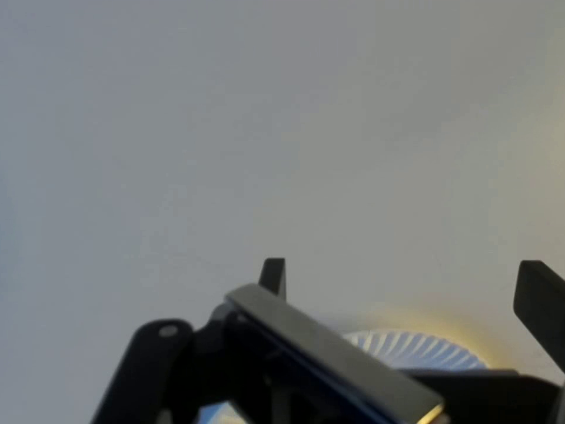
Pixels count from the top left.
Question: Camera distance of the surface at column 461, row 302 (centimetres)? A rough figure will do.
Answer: 28 centimetres

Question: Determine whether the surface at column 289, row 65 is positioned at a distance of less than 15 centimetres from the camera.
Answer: no

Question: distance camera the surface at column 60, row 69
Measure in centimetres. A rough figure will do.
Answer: 22 centimetres

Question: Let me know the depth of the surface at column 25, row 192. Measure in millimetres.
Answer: 231 millimetres

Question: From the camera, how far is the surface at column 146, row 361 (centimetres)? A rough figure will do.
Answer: 9 centimetres

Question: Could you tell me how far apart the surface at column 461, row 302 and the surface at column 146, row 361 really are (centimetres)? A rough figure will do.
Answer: 24 centimetres

